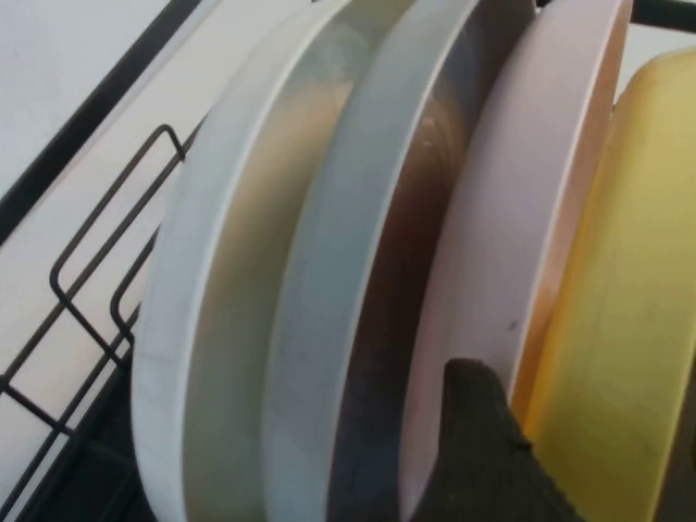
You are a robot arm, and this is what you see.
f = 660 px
| range to the spot at pixel 452,488 | 8.0 centimetres |
| range to the spot at pixel 450,392 | 10.5 centimetres |
| range to the spot at pixel 507,460 | 8.7 centimetres |
| range to the spot at pixel 529,487 | 8.1 centimetres |
| range to the spot at pixel 477,494 | 7.9 centimetres |
| range to the spot at pixel 448,469 | 8.5 centimetres |
| measured distance the spot at pixel 448,469 to the spot at pixel 507,460 | 0.8 centimetres |
